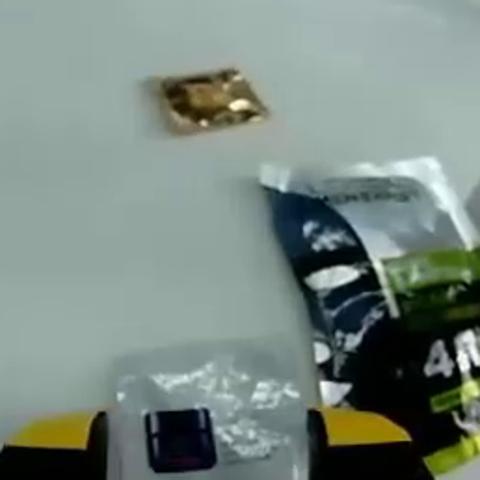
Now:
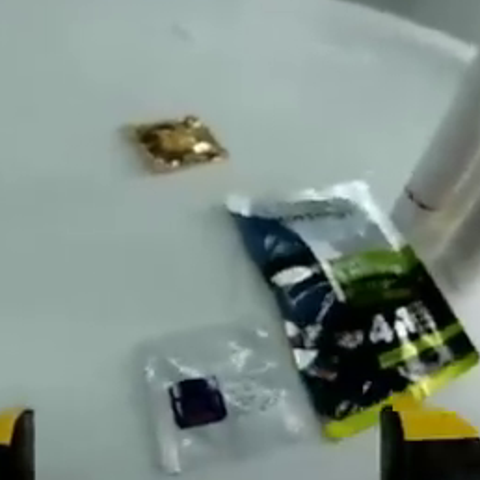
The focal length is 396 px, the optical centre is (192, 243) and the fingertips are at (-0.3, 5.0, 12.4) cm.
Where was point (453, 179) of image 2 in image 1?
out of view
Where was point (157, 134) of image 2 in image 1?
[186, 89]
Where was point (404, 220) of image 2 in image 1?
out of view
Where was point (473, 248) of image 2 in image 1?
out of view
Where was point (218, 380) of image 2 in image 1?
[211, 415]
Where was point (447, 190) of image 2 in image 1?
out of view
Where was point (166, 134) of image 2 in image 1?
[197, 90]
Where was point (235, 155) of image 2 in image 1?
[278, 114]
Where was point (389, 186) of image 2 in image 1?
[463, 169]
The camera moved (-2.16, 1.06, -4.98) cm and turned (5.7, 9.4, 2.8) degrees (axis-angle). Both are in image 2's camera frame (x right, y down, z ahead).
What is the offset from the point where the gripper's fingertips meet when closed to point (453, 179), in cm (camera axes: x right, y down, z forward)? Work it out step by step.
In image 1: out of view, so can't triangulate
Depth by eye ≈ 20.9 cm
Right of the camera ≈ 16.5 cm
Down from the camera ≈ -4.1 cm
Offset = (right, down, depth) - fingertips = (16.5, -4.1, 20.9) - (-0.3, 5.0, 12.4) = (16.8, -9.1, 8.5) cm
If I closed now, would that point be between the fingertips? no
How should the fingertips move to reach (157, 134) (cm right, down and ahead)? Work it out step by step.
In image 1: (186, 89)
Lens distortion: small
Corrected for the turn = (186, 89) rotated by (-5.7, -9.4, -2.8) degrees = (115, 133)
Disparity in x = 115 - 157 = -42 px
Pixels from centre = 115 - 192 = -77 px
Depth = (focal length × move right - pixels from centre × move ahead) / disparity = (396 × (-2.16) - (-77) × (-4.98)) / (-42) = (-855.36 - 383.46) / (-42) = -1238.82 / (-42) = 29.5 cm
Right of the camera ≈ -2.7 cm
Down from the camera ≈ -8.4 cm
Offset = (right, down, depth) - fingertips = (-2.7, -8.4, 29.5) - (-0.3, 5.0, 12.4) = (-2.4, -13.4, 17.1) cm
If I closed now, would that point be between the fingertips? no
